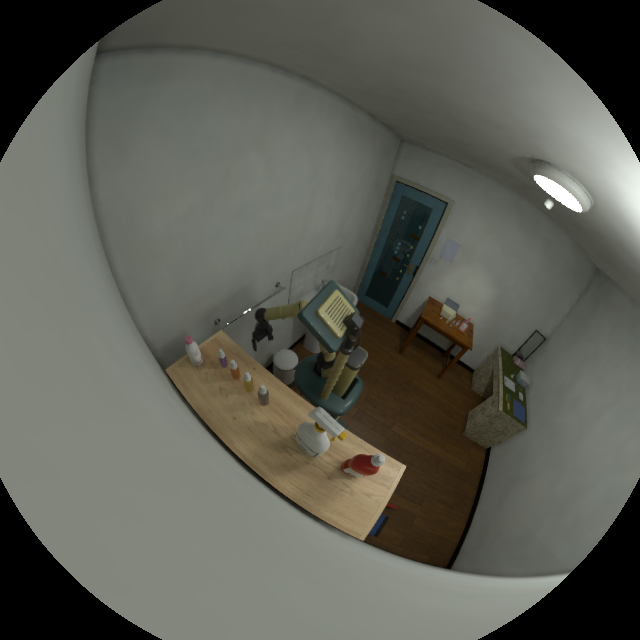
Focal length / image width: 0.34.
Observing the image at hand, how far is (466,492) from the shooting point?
151.6cm

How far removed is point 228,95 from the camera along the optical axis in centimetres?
46.7

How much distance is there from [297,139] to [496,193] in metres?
2.275

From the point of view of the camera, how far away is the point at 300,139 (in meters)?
0.929

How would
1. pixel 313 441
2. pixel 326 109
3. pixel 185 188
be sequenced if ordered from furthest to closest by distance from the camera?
1. pixel 326 109
2. pixel 185 188
3. pixel 313 441

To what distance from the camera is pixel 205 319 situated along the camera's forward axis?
3.825 ft

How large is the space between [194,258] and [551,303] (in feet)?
12.135

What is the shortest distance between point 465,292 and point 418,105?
2410 mm

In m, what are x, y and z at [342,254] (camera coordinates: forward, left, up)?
(2.386, -0.259, 0.753)

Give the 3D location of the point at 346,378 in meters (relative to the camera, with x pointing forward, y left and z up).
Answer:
(1.136, -0.144, -0.319)

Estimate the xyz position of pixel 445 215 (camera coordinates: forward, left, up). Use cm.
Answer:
(209.4, -152.9, 127.3)

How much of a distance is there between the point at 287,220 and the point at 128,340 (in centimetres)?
134.9

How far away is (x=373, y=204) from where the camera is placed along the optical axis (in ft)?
7.591

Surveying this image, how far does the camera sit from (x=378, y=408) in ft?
7.409

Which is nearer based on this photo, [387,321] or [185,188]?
[185,188]

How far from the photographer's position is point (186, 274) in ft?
2.930

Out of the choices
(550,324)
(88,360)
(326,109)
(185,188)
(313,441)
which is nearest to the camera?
(88,360)

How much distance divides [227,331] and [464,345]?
2541mm

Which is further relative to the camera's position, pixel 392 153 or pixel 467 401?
pixel 467 401

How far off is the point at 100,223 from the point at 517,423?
353.8 cm

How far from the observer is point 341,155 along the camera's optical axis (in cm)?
129.7

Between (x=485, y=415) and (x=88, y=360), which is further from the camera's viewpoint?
(x=485, y=415)

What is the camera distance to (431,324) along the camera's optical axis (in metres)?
2.360
